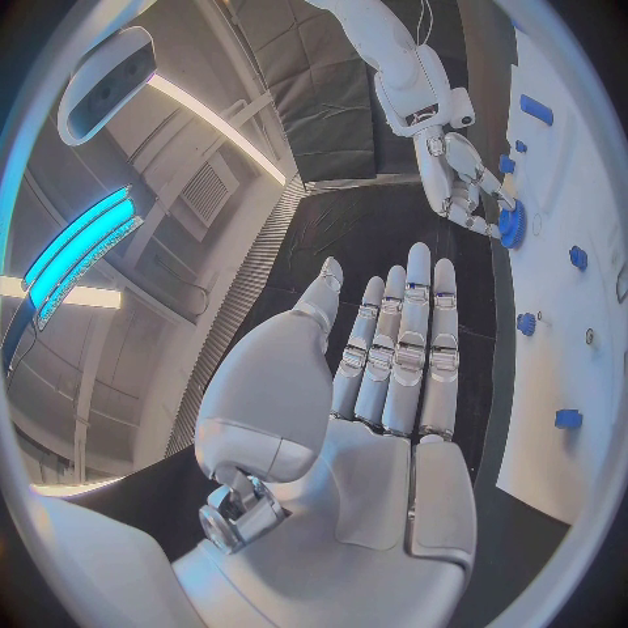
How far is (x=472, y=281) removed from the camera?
0.63 meters

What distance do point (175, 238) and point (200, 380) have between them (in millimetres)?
1263

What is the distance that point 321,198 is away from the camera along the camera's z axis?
1.30 metres

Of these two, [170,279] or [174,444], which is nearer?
[174,444]

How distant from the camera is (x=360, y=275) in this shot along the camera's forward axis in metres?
0.91

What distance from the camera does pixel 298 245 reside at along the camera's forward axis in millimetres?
1215

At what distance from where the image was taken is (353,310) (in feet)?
2.78

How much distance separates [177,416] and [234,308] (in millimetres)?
980

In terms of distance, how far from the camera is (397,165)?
1.03 m

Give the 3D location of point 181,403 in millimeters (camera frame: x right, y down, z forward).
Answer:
(-1210, 632, 1224)

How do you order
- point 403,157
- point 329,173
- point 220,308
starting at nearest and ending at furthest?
point 403,157 < point 329,173 < point 220,308

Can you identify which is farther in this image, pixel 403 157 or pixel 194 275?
pixel 194 275

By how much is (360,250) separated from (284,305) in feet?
1.71

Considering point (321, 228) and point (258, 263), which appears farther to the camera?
point (258, 263)

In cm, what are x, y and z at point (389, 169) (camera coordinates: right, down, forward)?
(53.5, -86.4, 107.4)

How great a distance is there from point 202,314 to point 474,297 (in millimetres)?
2143

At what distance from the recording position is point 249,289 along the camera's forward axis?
4.454 ft

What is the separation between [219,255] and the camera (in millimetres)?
1795

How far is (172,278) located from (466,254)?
8.208 feet

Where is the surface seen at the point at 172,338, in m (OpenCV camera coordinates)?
(-1.525, 0.194, 1.484)

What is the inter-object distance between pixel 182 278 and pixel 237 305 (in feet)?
3.10

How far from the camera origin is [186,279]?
1.67 meters

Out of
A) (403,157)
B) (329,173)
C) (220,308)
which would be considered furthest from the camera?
(220,308)
